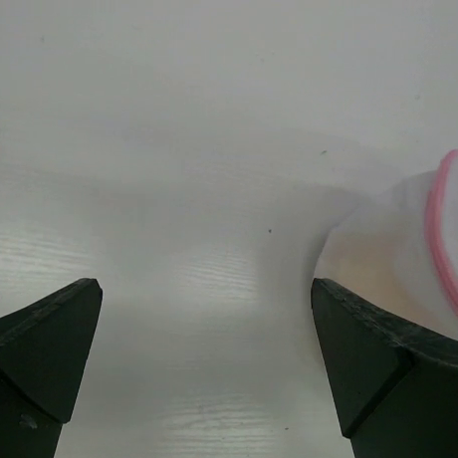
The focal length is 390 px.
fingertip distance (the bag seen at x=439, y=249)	0.16 meters
